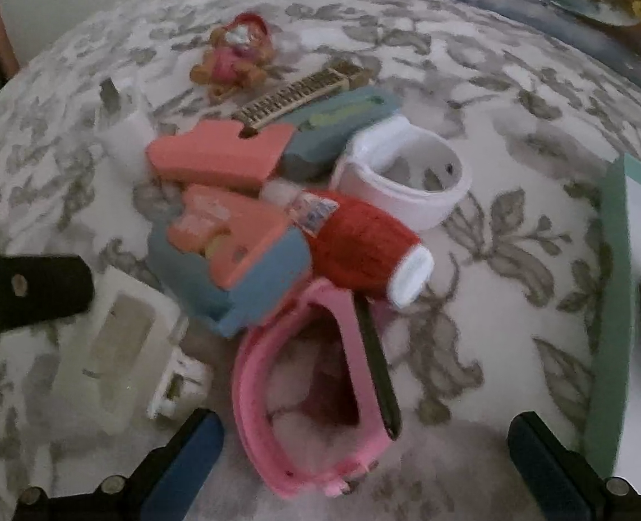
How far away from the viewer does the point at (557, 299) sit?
The point at (557, 299) sits about 4.8 in away.
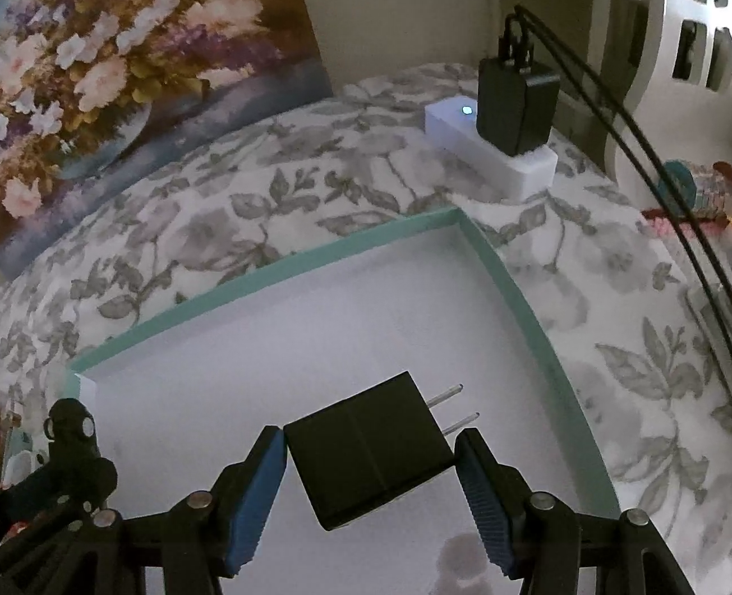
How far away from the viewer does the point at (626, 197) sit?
The point at (626, 197) sits about 8.7 in away.
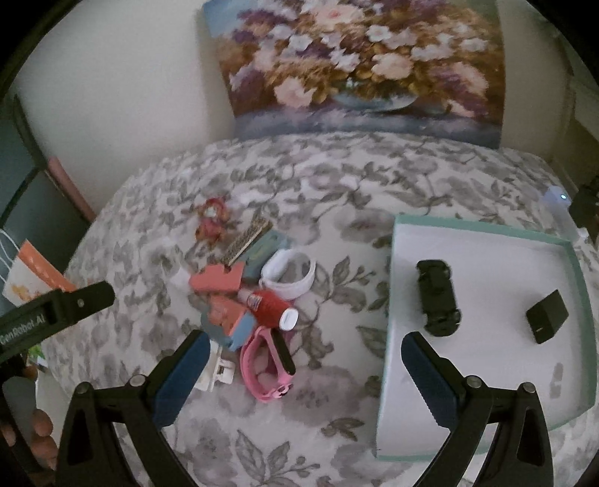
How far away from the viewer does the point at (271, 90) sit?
The point at (271, 90) sits about 14.8 in away.
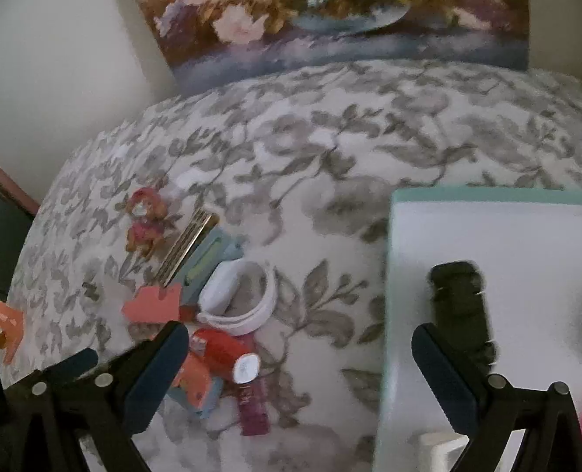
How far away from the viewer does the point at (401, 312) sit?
The point at (401, 312) sits about 6.3 in away.
